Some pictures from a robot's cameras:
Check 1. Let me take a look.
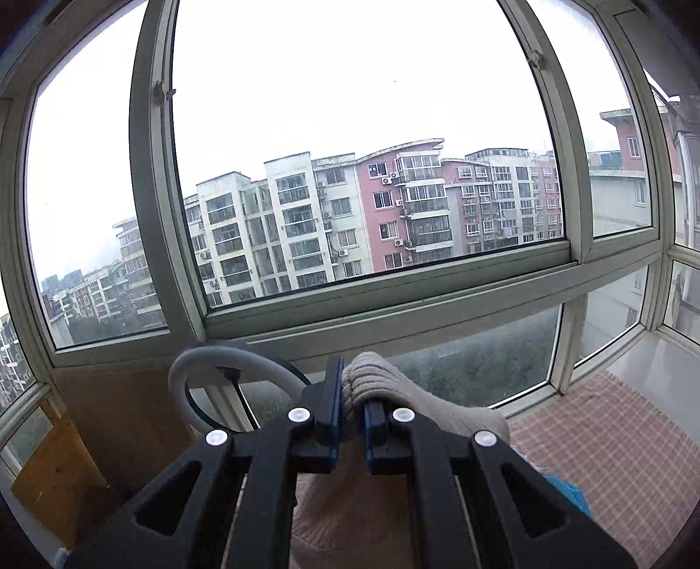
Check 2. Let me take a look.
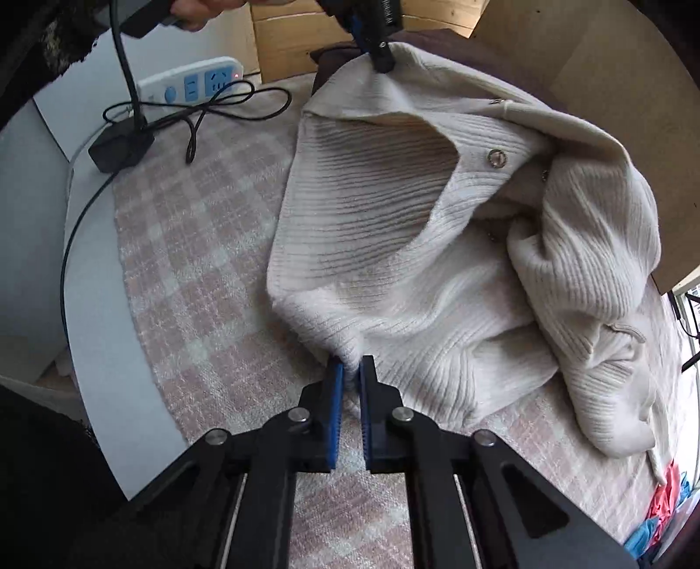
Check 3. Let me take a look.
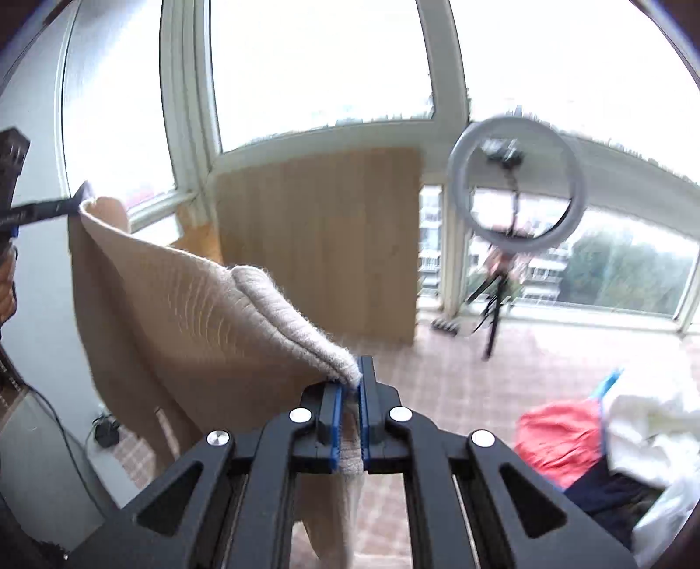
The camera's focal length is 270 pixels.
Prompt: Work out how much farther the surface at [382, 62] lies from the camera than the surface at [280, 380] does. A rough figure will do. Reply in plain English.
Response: My estimate is 30 cm.

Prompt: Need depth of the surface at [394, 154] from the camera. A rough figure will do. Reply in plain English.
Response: 45 cm or so.

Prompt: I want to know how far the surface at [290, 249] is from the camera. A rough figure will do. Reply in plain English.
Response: It's about 60 cm away.

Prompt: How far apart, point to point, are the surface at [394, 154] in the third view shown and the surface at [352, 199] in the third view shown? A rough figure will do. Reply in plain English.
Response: Approximately 12 cm.

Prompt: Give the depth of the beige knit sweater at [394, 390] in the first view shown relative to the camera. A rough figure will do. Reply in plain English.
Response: The beige knit sweater at [394, 390] in the first view shown sits about 10 cm away.

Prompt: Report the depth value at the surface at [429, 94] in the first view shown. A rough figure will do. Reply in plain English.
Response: Roughly 38 cm from the viewpoint.

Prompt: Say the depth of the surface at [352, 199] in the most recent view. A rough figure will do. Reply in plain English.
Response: It's roughly 51 cm from the lens.

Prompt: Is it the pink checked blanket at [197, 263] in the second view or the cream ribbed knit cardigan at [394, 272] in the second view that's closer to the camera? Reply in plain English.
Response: It looks like the cream ribbed knit cardigan is nearer.

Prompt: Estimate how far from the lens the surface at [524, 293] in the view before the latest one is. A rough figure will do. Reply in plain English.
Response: Approximately 14 cm.

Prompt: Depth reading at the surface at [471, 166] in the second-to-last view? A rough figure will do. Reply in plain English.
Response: About 13 cm from the camera.

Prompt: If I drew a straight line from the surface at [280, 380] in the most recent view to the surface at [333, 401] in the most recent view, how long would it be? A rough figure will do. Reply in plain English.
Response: Approximately 3 cm.

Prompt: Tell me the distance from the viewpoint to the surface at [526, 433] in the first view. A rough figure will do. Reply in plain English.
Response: Its depth is about 54 cm.

